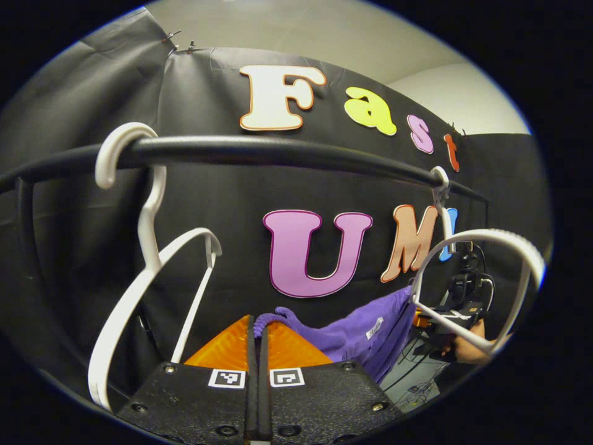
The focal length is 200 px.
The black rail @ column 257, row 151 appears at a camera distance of 0.089 m.
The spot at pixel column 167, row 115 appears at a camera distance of 0.354 m.
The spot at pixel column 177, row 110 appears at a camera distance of 0.365 m.
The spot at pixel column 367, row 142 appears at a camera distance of 0.545 m.
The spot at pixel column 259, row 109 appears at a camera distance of 0.439 m.
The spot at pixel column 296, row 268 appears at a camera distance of 0.493 m.
